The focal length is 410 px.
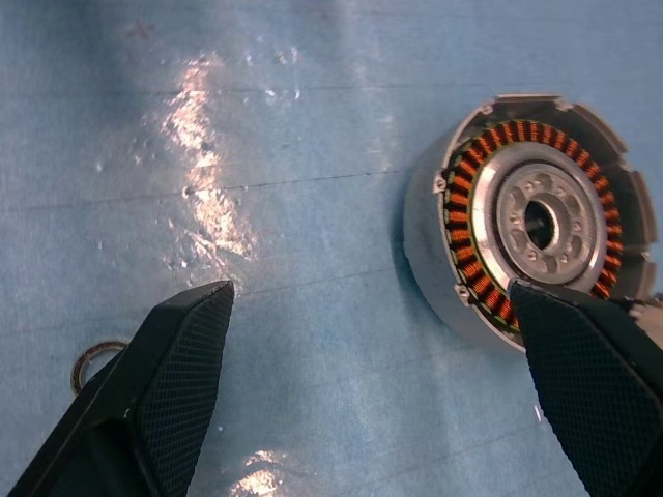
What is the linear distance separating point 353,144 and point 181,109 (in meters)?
0.07

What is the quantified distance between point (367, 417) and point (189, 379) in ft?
0.32

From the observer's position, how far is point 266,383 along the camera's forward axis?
143 millimetres

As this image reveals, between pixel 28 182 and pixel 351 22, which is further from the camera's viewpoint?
pixel 351 22

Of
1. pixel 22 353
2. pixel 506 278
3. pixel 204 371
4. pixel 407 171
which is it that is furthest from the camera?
pixel 407 171

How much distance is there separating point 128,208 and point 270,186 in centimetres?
5.1

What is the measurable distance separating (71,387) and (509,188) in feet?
0.53

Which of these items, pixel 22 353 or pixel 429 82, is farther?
pixel 429 82

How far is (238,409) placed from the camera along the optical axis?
5.45 inches

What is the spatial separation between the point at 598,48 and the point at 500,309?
0.632ft

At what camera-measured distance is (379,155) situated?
0.17 meters

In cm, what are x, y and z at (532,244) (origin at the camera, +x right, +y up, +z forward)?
(7.8, 0.2, 15.2)

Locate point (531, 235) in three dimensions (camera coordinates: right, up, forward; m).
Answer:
(0.081, 0.005, 0.160)

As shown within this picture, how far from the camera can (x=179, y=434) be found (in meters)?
0.07

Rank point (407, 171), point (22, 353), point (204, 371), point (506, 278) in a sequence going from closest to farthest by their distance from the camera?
point (204, 371)
point (22, 353)
point (506, 278)
point (407, 171)

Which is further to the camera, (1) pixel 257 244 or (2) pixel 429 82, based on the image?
(2) pixel 429 82

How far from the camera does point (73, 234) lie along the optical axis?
5.20 inches

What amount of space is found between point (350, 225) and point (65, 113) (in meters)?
0.11

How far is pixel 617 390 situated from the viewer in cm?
6.4

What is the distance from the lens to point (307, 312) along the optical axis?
15.2 cm

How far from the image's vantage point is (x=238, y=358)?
0.464ft

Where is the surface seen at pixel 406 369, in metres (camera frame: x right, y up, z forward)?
(0.031, -0.047, 0.159)

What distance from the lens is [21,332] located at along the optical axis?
122 millimetres
